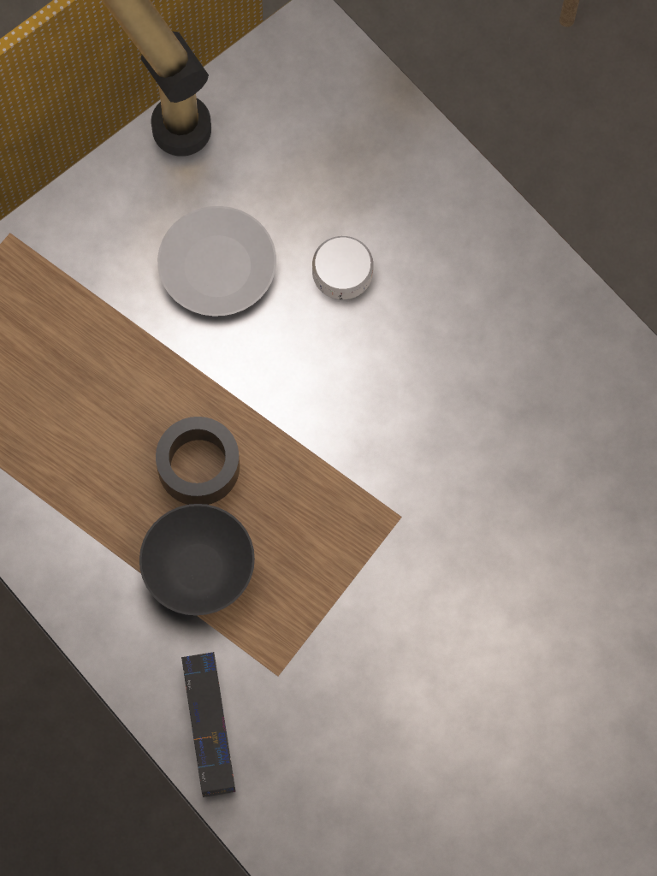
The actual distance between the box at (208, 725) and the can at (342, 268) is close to 66 cm.
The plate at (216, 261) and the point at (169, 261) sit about 7 cm from each other.
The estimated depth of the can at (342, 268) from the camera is 303 cm.
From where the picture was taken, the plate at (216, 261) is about 306 cm away.
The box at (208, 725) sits 282 cm from the camera.
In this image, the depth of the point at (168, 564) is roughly 292 cm.
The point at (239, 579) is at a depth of 290 cm.
